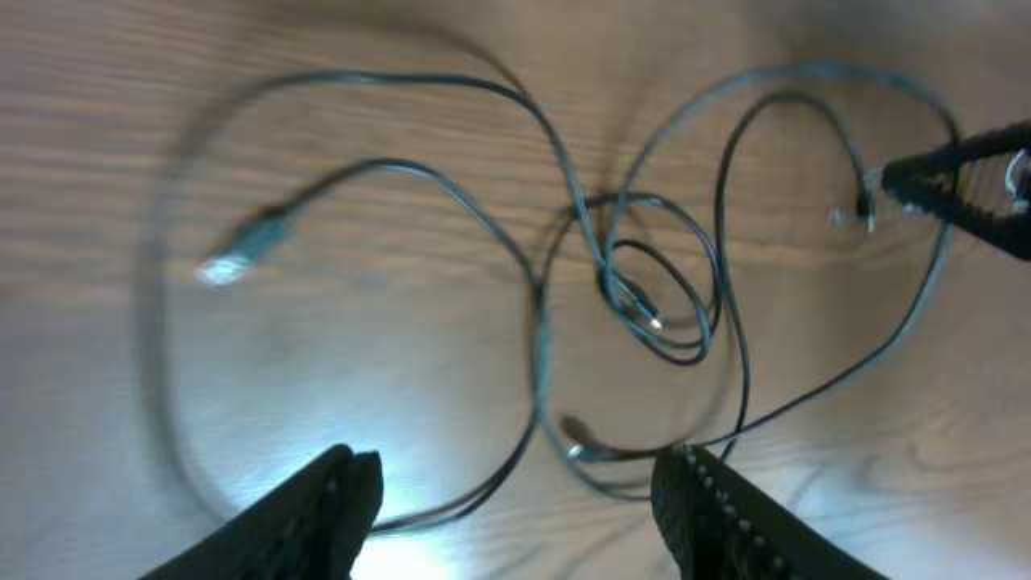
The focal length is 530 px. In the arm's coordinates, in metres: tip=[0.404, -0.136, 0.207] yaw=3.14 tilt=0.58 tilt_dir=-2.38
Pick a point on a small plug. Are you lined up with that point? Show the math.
Small plug: at (255, 239)
Going straight down, the gripper lands at: (350, 326)
Offset right in the picture: about -0.046 m
Offset up in the picture: about 0.048 m
Picture right, in the arm's axes = (cos(yaw), sin(yaw)) = (cos(3.14), sin(3.14)) = (-1.000, 0.002)
Picture up, in the arm's axes = (-sin(yaw), cos(yaw)) = (-0.002, -1.000)
Move = offset right * picture right + offset up * picture up = -0.046 * (-1.000, 0.002) + 0.048 * (-0.002, -1.000) = (0.046, -0.048) m
Target = tip + move = (0.404, -0.136) + (0.046, -0.048) = (0.450, -0.184) m
Length of the move = sqrt(0.046^2 + (-0.048)^2) = 0.066 m
Lined up (within 0.02 m)? 0.066 >= 0.02, so no
